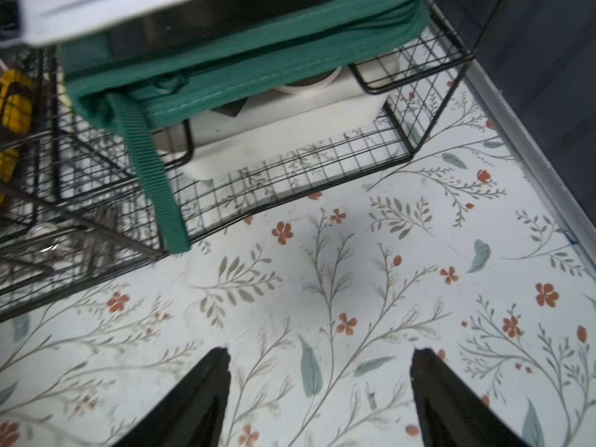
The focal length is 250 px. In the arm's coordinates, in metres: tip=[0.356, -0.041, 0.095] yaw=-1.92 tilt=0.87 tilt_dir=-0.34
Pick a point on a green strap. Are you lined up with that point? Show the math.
Green strap: pixel (149, 164)
Where the gripper would land if it went straight down: (325, 348)
Offset right in the picture ≈ -0.080 m
Offset up in the picture ≈ 0.073 m
Picture right, in the arm's axes = (cos(yaw), sin(yaw)) = (cos(-1.92), sin(-1.92)) = (-0.342, -0.940)
Picture up, in the arm's axes = (-sin(yaw), cos(yaw)) = (0.940, -0.342)
Move = offset right * picture right + offset up * picture up = -0.080 * (-0.342, -0.940) + 0.073 * (0.940, -0.342) = (0.096, 0.050) m
Goal = tip + move = (0.356, -0.041) + (0.096, 0.050) = (0.452, 0.009) m
Length of the move = sqrt(0.096^2 + 0.050^2) = 0.108 m
Lined up (within 0.02 m)? 0.108 >= 0.02, so no
